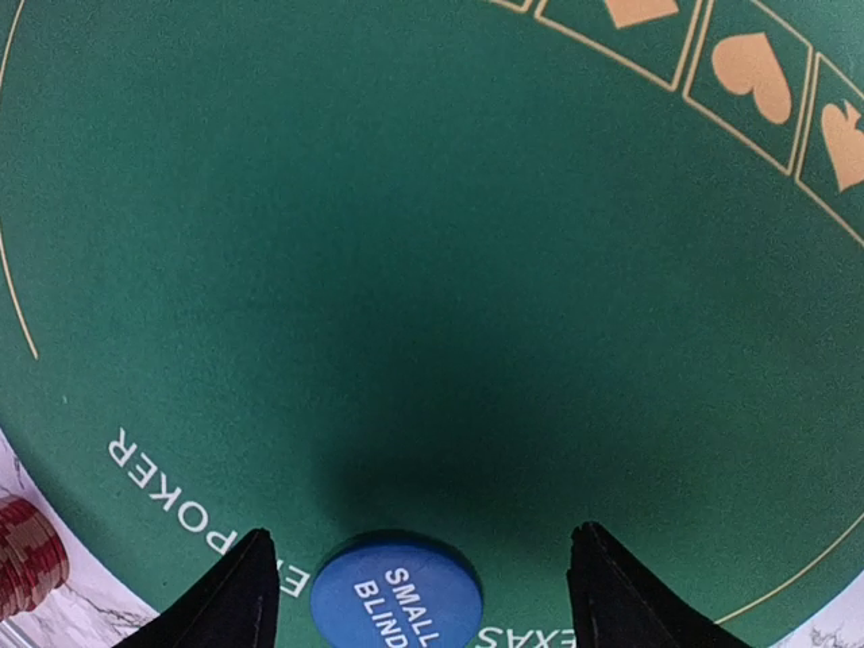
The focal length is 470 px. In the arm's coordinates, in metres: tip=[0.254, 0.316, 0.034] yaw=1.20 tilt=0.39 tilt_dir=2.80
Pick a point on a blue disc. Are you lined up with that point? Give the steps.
Blue disc: pixel (388, 594)
Spot straight below the gripper: (426, 516)
Offset right in the image ≈ -0.010 m
Offset up in the image ≈ -0.023 m
Image right, in the arm's axes = (cos(yaw), sin(yaw)) = (cos(1.20), sin(1.20)) = (0.362, 0.932)
Image up, in the arm's axes = (-sin(yaw), cos(yaw)) = (-0.932, 0.362)
Move = offset right × image right + offset up × image up = -0.010 × (0.362, 0.932) + (-0.023) × (-0.932, 0.362) = (0.018, -0.018) m
Target = tip + move = (0.254, 0.316) + (0.018, -0.018) = (0.272, 0.298) m
Distance to move = √(0.018² + (-0.018)²) = 0.025 m
Lined up (within 0.02 m)? 0.025 ≥ 0.02, so no
